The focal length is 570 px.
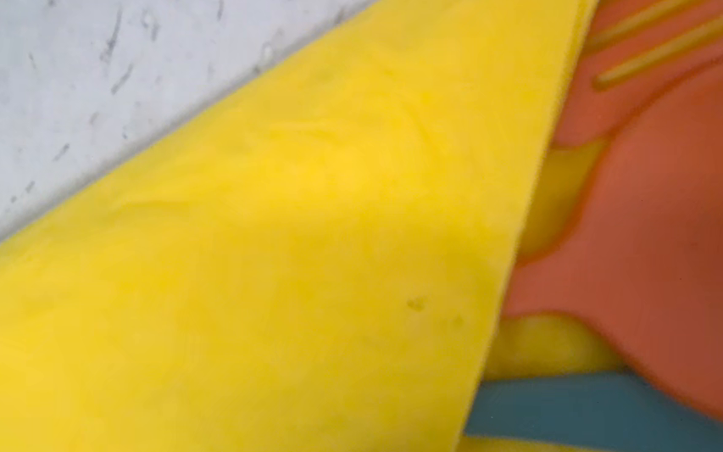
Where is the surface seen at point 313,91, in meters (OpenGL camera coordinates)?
(-0.008, 0.019, -0.084)

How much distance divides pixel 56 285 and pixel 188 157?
32 mm

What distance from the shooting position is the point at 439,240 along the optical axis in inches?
3.22

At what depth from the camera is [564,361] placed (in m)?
0.084

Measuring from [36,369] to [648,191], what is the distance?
9.8 cm

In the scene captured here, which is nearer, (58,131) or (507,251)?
(507,251)

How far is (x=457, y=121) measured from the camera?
80mm

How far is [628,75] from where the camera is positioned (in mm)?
81

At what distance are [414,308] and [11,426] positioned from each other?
0.249 feet

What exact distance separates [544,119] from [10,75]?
3.71 inches

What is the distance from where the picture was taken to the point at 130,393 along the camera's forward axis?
92mm

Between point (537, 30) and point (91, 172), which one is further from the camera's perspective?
point (91, 172)

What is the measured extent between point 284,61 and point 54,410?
0.228 feet

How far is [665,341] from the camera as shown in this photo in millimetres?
78

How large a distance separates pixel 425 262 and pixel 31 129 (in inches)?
3.04

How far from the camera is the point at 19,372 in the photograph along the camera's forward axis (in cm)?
9.4

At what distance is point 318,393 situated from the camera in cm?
8.6

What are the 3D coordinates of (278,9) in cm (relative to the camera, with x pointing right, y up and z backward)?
(-1.4, 3.3, -9.3)

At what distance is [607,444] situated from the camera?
0.268ft

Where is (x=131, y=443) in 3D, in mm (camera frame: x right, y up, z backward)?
(-40, -35, -93)
